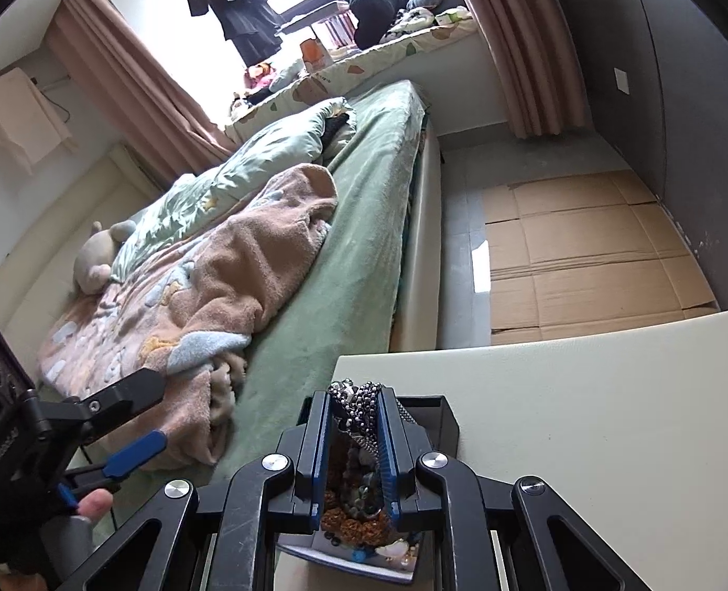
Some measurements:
Which is farther away in this picture, the spot at pixel <553, 419> or the spot at pixel <532, 262>? spot at pixel <532, 262>
Which is farther away in this picture, the spot at pixel <187, 224> or the spot at pixel <451, 51>? spot at pixel <451, 51>
Which is farther away in this picture, the spot at pixel <74, 344> or the spot at pixel <426, 405>? spot at pixel <74, 344>
How distant is the spot at pixel <532, 262> from the spot at pixel <187, 224> (inches)? 40.0
Is distance camera to the spot at pixel <411, 400> smaller than 17 in? Yes
